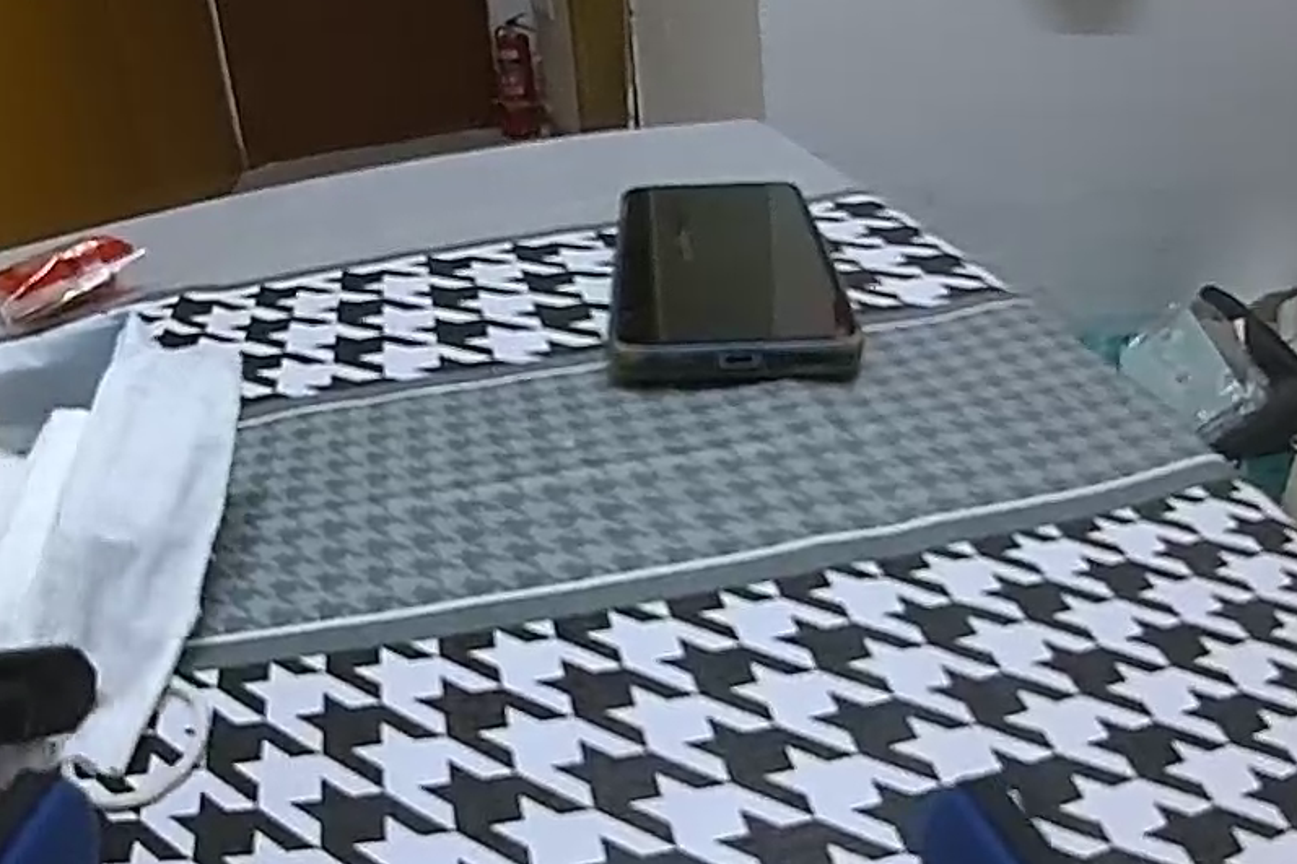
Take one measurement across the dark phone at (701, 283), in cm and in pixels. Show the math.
Actual size: about 7.5 cm
Edges: (615, 286), (836, 280)
Size in the image = sqrt((836 - 615)^2 + (286 - 280)^2) = 221 px
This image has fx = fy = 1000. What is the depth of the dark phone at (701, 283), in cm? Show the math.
Depth = focal length * actual size / size in the image = 1000 * 7.5 / 221 = 33.9 cm
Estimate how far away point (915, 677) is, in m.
0.18
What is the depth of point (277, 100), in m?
3.67
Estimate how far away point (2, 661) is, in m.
0.17
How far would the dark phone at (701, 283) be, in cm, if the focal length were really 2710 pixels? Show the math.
Depth = focal length * actual size / size in the image = 2710 * 7.5 / 221 = 92.0 cm
